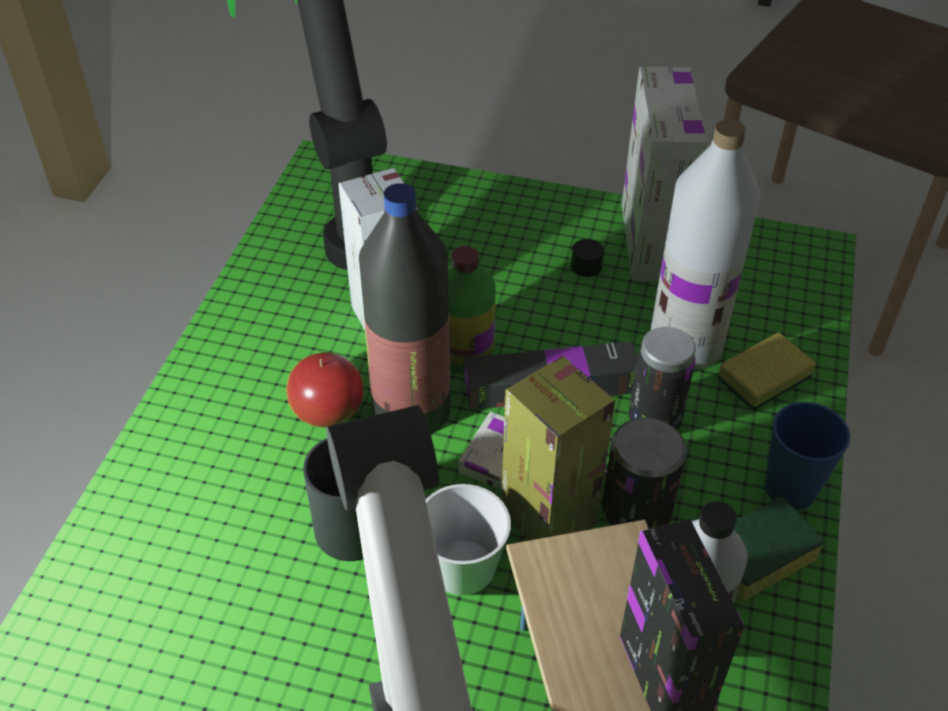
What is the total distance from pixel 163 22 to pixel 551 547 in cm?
239.3

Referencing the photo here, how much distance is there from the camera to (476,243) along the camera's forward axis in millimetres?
1467

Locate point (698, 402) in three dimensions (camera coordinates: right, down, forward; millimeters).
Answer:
(257, 54, 1283)

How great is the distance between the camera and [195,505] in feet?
3.882

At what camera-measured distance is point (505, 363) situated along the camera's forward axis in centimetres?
126.9

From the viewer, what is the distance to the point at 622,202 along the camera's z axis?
4.977ft

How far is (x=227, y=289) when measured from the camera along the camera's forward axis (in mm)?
1406

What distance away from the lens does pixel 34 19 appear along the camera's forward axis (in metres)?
2.165

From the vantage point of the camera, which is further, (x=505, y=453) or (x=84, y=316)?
(x=84, y=316)

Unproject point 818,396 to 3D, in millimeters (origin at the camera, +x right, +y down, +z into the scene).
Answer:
(396, 47, 1291)

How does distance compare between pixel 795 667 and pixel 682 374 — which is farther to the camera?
pixel 682 374

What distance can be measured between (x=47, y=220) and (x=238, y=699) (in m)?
1.678

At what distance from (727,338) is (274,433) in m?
0.548

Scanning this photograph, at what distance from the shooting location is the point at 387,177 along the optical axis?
125.2 centimetres

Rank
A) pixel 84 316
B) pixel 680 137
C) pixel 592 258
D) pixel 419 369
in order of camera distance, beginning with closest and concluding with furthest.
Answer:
pixel 419 369 < pixel 680 137 < pixel 592 258 < pixel 84 316

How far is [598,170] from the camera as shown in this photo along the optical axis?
255.7 centimetres

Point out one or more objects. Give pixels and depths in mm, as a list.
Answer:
- jar (663,376): 1172 mm

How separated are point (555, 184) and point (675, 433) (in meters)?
0.546
